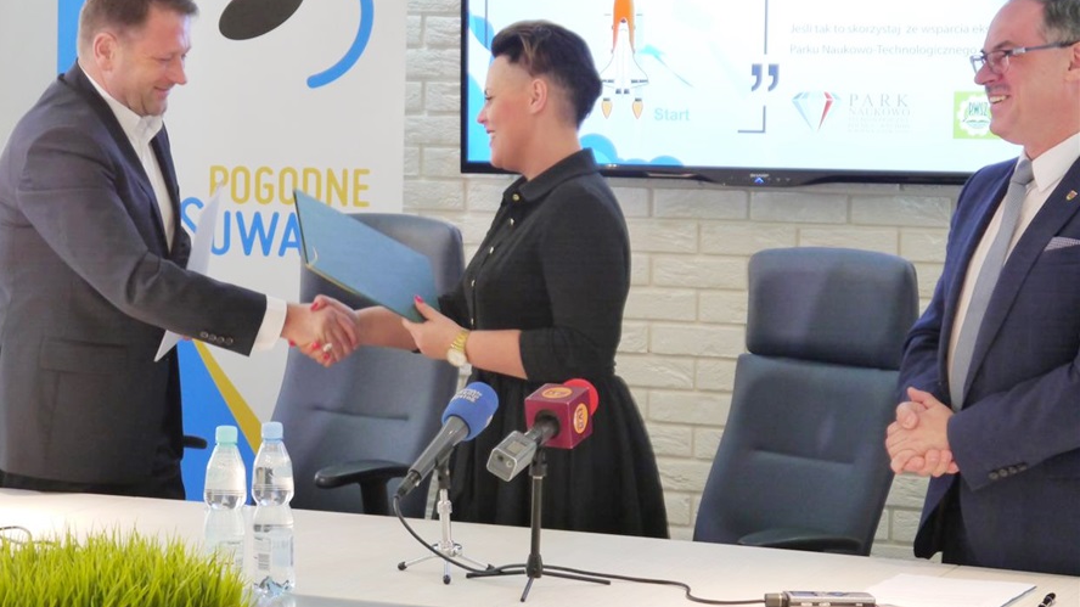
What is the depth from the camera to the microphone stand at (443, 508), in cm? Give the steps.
Edges: (440, 462), (480, 570)
Actual span parallel to the image plane ≈ 17.0 cm
Apparent span = sqrt((480 - 440)^2 + (570 - 462)^2) = 115 px
Focal length ≈ 3020 px
Distance from the camera = focal length * actual span / apparent span = 3020 * 17.0 / 115 = 446.4 cm
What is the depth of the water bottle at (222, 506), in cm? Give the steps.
Edges: (226, 425), (223, 556)
Actual span parallel to the image plane ≈ 18.5 cm
Apparent span = sqrt((226 - 223)^2 + (556 - 425)^2) = 131 px
Distance from the camera = focal length * actual span / apparent span = 3020 * 18.5 / 131 = 426.5 cm
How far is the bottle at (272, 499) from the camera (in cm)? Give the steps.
Edges: (272, 421), (272, 598)
Actual span parallel to the image plane ≈ 25.1 cm
Apparent span = 598 - 421 = 177 px
Distance from the camera = focal length * actual span / apparent span = 3020 * 25.1 / 177 = 428.3 cm
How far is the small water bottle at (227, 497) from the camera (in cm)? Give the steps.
Edges: (226, 424), (223, 557)
Actual span parallel to the image plane ≈ 18.6 cm
Apparent span = sqrt((226 - 223)^2 + (557 - 424)^2) = 133 px
Distance from the camera = focal length * actual span / apparent span = 3020 * 18.6 / 133 = 422.3 cm
